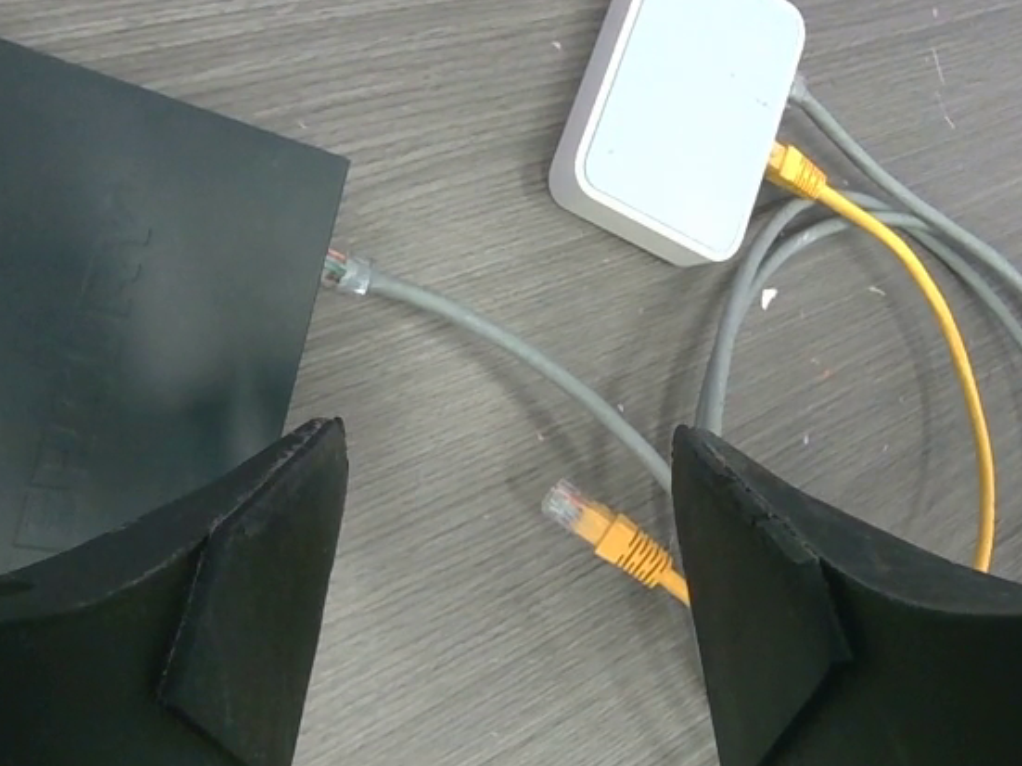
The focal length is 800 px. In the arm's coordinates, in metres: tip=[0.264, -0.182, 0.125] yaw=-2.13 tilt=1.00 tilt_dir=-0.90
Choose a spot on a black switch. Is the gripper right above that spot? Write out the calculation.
Black switch: at (51, 316)
Spot straight below the gripper: (346, 410)
Gap right in the image ≈ -0.079 m
Gap up in the image ≈ 0.025 m
Image right, in the arm's axes = (cos(yaw), sin(yaw)) = (cos(-2.13), sin(-2.13)) = (-0.531, -0.848)
Image up, in the arm's axes = (-sin(yaw), cos(yaw)) = (0.848, -0.531)
Move = gap right × image right + gap up × image up = -0.079 × (-0.531, -0.848) + 0.025 × (0.848, -0.531) = (0.063, 0.054) m
Target = tip + move = (0.264, -0.182) + (0.063, 0.054) = (0.327, -0.128) m
Distance to move = √(0.063² + 0.054²) = 0.083 m
Lined up (within 0.02 m)? 0.083 ≥ 0.02, so no
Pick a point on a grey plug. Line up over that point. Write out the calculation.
Grey plug: at (347, 277)
Spot straight below the gripper: (346, 410)
Gap right in the image ≈ -0.005 m
Gap up in the image ≈ 0.038 m
Image right, in the arm's axes = (cos(yaw), sin(yaw)) = (cos(-2.13), sin(-2.13)) = (-0.531, -0.848)
Image up, in the arm's axes = (-sin(yaw), cos(yaw)) = (0.848, -0.531)
Move = gap right × image right + gap up × image up = -0.005 × (-0.531, -0.848) + 0.038 × (0.848, -0.531) = (0.035, -0.016) m
Target = tip + move = (0.264, -0.182) + (0.035, -0.016) = (0.299, -0.198) m
Distance to move = √(0.035² + (-0.016)²) = 0.038 m
Lined up already (within 0.02 m)? 0.038 ≥ 0.02, so no
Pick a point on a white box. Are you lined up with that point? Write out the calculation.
White box: at (683, 95)
Spot straight below the gripper: (346, 410)
Gap right in the image ≈ 0.107 m
Gap up in the image ≈ 0.106 m
Image right, in the arm's axes = (cos(yaw), sin(yaw)) = (cos(-2.13), sin(-2.13)) = (-0.531, -0.848)
Image up, in the arm's axes = (-sin(yaw), cos(yaw)) = (0.848, -0.531)
Move = gap right × image right + gap up × image up = 0.107 × (-0.531, -0.848) + 0.106 × (0.848, -0.531) = (0.033, -0.147) m
Target = tip + move = (0.264, -0.182) + (0.033, -0.147) = (0.297, -0.329) m
Distance to move = √(0.033² + (-0.147)²) = 0.151 m
Lined up (within 0.02 m)? 0.151 ≥ 0.02, so no
